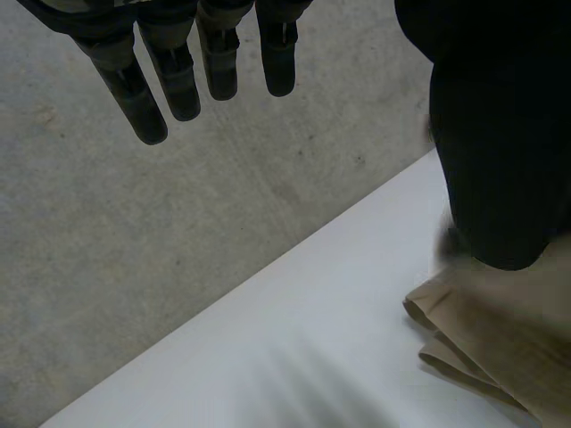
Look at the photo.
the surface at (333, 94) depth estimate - 713 mm
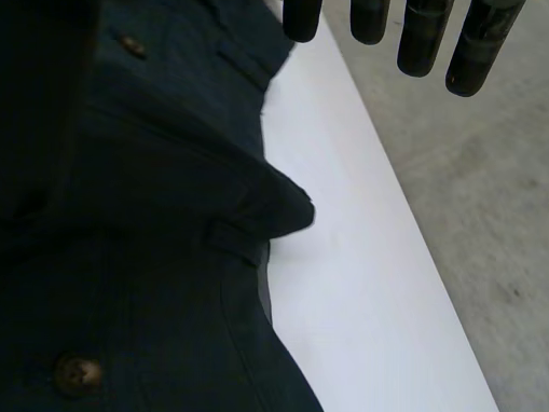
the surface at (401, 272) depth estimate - 464 mm
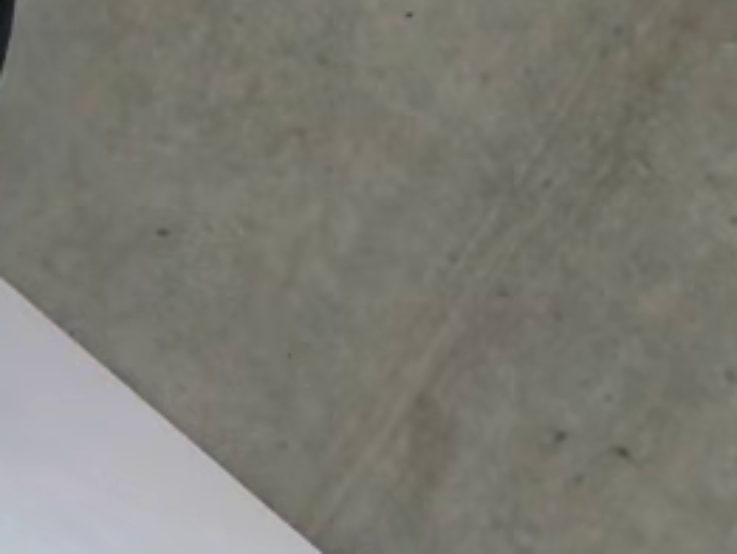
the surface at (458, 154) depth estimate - 705 mm
